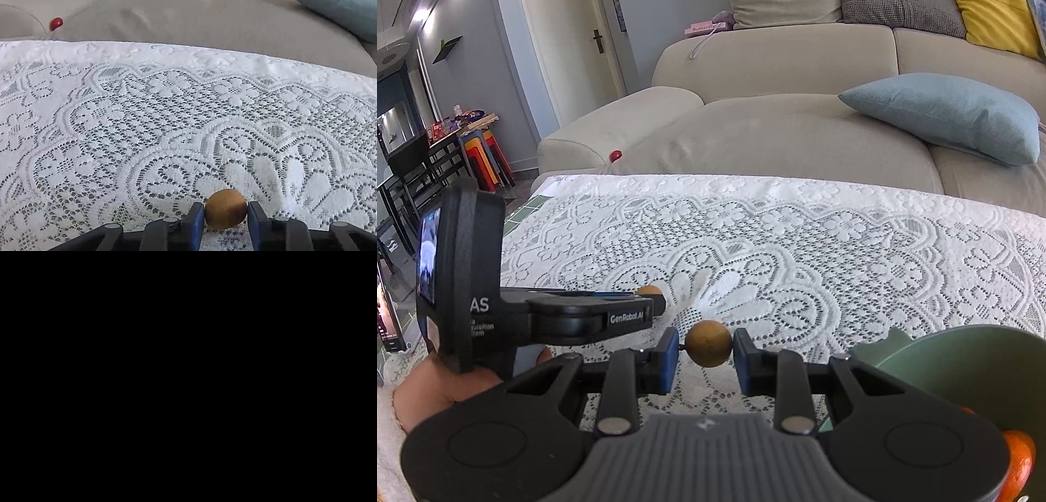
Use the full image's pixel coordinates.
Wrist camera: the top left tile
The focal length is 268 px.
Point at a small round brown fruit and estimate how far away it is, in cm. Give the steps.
Pixel: (226, 209)
Endpoints: (224, 189), (228, 228)
Span in the image = sqrt((228 - 224)^2 + (228 - 189)^2) = 39 px
True span: about 2.4 cm
Distance = focal length * true span / span in the image = 268 * 2.4 / 39 = 16.5 cm
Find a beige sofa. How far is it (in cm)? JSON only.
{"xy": [209, 13], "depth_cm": 49.2}
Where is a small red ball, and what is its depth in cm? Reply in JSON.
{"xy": [56, 22], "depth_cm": 47.6}
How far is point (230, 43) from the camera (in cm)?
41.3
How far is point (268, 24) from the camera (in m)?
0.487
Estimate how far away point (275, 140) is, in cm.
24.1
